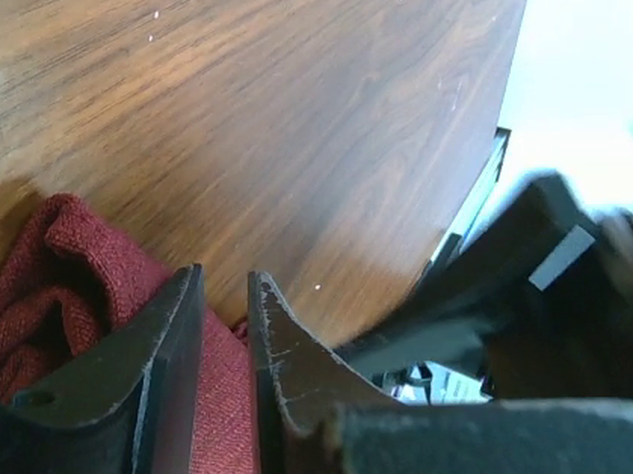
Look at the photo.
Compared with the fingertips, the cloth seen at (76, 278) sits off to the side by 30 millimeters to the left.
